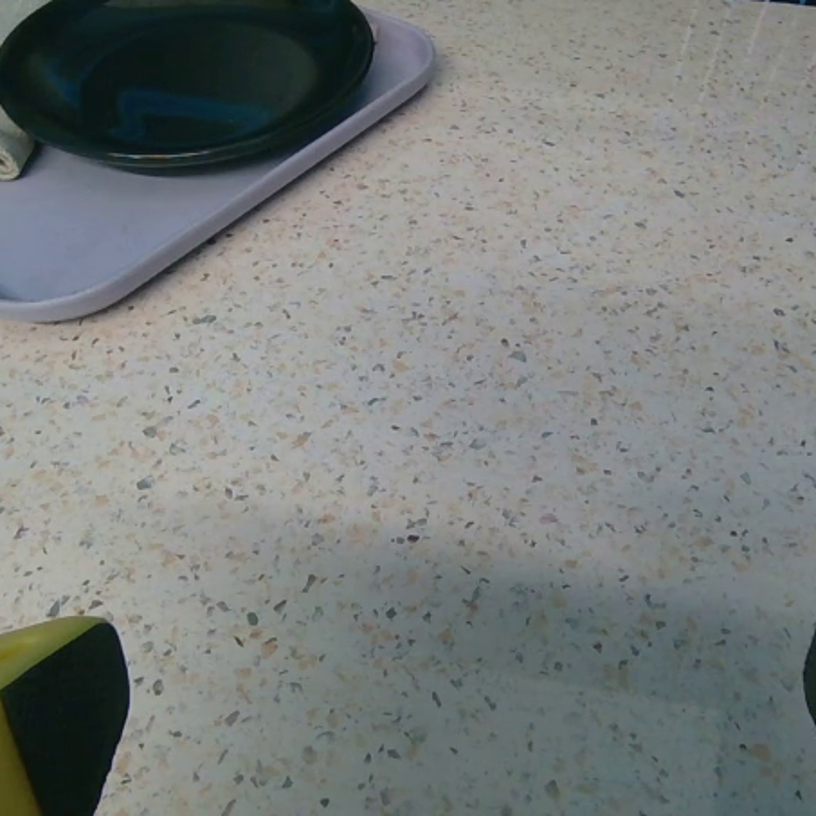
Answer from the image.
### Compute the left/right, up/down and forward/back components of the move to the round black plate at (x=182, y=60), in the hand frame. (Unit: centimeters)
About 11.9 cm left, 6.7 cm up and 26.2 cm forward.

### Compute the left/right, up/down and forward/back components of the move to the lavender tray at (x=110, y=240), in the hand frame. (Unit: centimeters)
About 12.2 cm left, 1.1 cm up and 17.4 cm forward.

